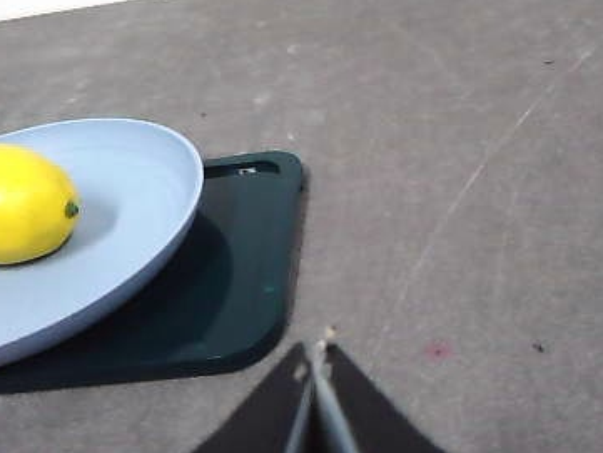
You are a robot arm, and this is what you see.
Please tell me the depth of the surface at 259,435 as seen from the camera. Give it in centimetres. 9.5 cm
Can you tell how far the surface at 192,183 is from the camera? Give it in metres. 0.367 m
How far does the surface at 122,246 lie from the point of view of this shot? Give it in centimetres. 36.8 cm
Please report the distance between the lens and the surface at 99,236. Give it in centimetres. 38.0 cm
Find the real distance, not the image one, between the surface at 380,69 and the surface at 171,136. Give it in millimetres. 178 mm
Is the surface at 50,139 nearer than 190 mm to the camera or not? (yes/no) No
